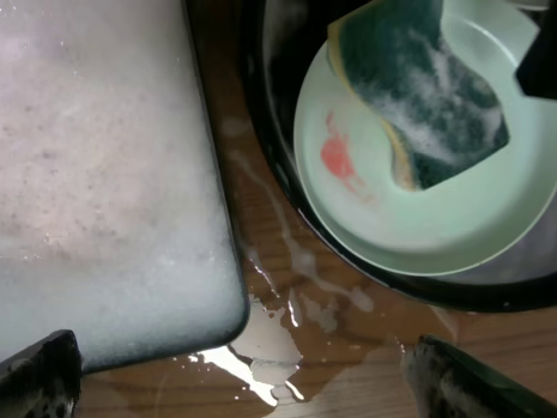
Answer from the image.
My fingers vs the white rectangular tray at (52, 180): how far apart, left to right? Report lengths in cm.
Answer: 12 cm left.
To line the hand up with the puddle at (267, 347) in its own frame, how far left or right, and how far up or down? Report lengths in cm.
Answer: 2 cm right; 14 cm down.
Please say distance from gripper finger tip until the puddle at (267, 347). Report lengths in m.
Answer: 0.20 m.
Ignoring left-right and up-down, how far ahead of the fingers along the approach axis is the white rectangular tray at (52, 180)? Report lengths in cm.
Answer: 16 cm.
